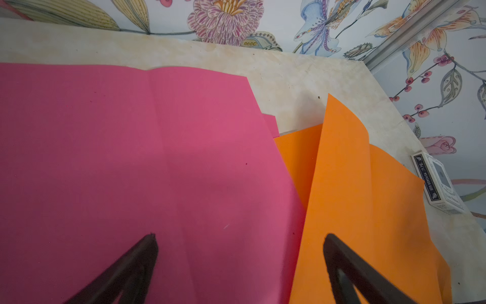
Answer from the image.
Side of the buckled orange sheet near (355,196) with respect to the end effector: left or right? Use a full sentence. Relative to the gripper, the buckled orange sheet near (355,196) is on the right.
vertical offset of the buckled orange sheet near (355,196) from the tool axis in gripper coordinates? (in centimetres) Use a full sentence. The up/down offset of the buckled orange sheet near (355,196) from the tool axis, in gripper coordinates, is 3.1 centimetres down.
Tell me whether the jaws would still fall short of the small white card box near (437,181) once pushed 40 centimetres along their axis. Nope.
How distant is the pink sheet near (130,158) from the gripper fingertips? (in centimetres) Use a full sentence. The straight-line distance between the gripper tips and the pink sheet near (130,158) is 8.7 centimetres.
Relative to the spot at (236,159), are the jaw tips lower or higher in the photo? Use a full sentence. In the photo, the jaw tips appear lower than the spot at (236,159).
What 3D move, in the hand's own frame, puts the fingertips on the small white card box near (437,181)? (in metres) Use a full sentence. Using the gripper's own axes, the move from the fingertips to the small white card box near (437,181) is 0.328 metres to the right, 0.086 metres down and 0.167 metres forward.
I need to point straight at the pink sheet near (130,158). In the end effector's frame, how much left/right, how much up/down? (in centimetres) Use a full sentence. In the gripper frame, pointing the fingers straight at the pink sheet near (130,158) calls for a shift of 7.3 centimetres to the left and 3.1 centimetres up.
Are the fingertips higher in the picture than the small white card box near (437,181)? Nope.
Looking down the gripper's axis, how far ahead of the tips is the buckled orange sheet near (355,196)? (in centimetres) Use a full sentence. Projected onto the approach axis, the distance from the fingertips to the buckled orange sheet near (355,196) comes to 7.1 centimetres.
